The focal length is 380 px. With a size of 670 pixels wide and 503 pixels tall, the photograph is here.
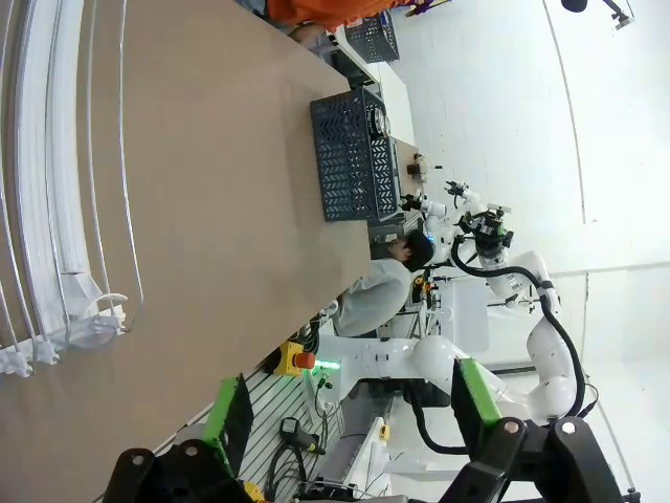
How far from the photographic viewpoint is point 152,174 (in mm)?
379

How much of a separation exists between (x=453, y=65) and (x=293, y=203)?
14.519 feet

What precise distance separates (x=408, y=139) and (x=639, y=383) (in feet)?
12.991

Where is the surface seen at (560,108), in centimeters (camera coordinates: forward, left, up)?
(377.5, -264.4, 197.7)

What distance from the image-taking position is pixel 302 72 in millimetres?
756

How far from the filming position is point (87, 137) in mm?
291

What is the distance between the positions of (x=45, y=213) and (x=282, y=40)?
607 mm

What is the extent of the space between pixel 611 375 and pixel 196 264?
16.971 ft

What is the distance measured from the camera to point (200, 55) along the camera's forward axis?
0.443m

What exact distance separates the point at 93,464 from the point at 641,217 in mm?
5228

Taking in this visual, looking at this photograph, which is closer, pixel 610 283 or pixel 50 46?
pixel 50 46

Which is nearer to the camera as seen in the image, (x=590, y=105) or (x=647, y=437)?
(x=647, y=437)

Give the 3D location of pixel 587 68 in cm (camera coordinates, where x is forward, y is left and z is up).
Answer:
(351.3, -303.5, 251.0)

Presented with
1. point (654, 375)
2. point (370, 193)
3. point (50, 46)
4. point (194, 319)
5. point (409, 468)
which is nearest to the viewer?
point (50, 46)

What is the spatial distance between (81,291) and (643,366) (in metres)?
5.597

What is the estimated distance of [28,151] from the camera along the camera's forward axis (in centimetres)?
22.8

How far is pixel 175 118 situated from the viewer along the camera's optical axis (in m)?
0.409

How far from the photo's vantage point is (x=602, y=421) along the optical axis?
308.3 cm

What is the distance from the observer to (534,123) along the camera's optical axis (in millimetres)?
3935

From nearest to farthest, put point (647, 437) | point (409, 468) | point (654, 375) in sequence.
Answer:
point (409, 468) → point (647, 437) → point (654, 375)

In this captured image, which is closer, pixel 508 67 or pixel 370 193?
pixel 370 193

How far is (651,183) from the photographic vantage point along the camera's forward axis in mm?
3475

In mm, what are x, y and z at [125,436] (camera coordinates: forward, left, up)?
(317, 222, -168)
